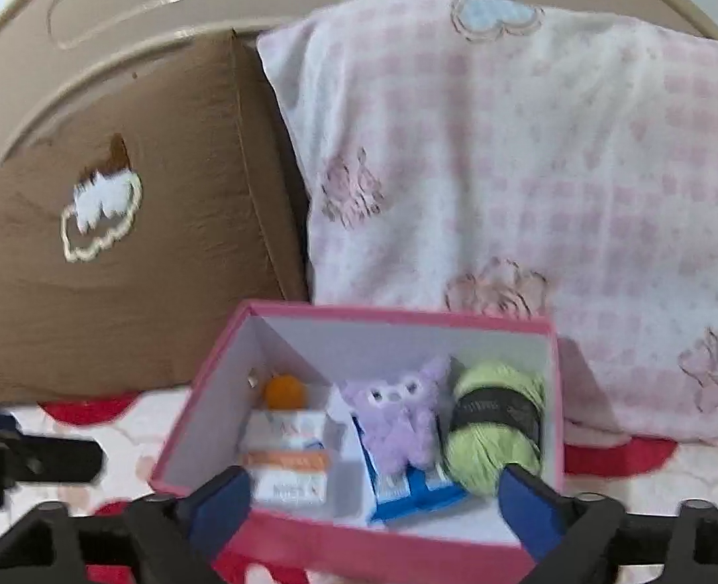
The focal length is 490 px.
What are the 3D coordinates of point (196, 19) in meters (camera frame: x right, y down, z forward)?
(-0.179, -0.309, 0.467)

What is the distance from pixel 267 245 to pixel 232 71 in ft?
0.601

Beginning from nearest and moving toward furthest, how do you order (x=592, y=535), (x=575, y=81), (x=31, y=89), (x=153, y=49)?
(x=592, y=535) → (x=575, y=81) → (x=153, y=49) → (x=31, y=89)

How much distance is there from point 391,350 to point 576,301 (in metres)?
0.176

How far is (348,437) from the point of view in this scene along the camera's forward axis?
1.475 feet

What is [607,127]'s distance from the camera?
0.352 metres

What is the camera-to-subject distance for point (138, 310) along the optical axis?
0.487 m

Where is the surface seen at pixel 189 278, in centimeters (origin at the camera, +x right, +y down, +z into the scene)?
(-17.1, -1.7, 47.5)

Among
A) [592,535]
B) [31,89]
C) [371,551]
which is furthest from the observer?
[31,89]

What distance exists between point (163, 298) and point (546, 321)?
1.216ft

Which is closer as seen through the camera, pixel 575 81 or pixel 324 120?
pixel 575 81

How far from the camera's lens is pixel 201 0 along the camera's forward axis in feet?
1.496

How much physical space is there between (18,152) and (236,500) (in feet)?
2.442

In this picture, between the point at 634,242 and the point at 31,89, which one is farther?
the point at 31,89

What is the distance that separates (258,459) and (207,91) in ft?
1.170

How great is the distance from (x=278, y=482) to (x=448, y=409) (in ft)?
0.540

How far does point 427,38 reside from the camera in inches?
14.59

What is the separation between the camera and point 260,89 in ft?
1.564

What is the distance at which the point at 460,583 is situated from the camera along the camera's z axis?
0.297 meters

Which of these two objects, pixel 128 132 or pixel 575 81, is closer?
pixel 575 81

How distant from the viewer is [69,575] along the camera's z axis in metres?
0.055

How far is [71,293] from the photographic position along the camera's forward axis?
0.499 meters

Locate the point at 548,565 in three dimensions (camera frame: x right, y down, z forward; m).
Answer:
(0.029, 0.041, 0.063)
